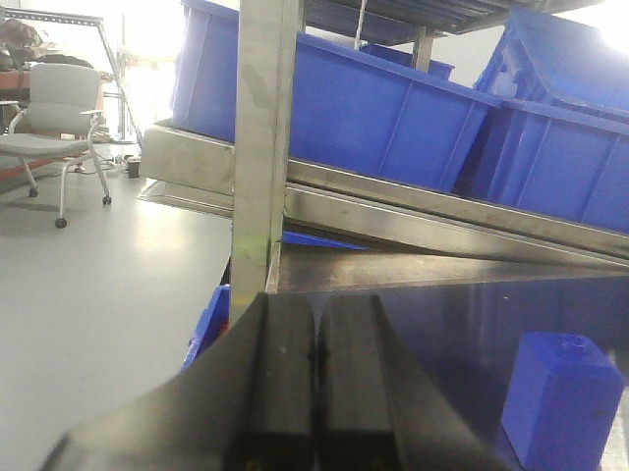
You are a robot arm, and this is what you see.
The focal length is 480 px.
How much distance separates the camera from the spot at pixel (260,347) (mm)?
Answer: About 93 millimetres
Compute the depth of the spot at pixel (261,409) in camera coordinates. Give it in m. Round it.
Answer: About 0.08 metres
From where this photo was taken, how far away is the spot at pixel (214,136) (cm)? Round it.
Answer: About 66 centimetres
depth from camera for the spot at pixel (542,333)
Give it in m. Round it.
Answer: About 0.31 metres
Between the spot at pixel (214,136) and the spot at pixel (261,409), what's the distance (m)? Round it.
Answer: About 0.61 metres
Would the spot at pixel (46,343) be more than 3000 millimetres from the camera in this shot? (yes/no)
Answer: No
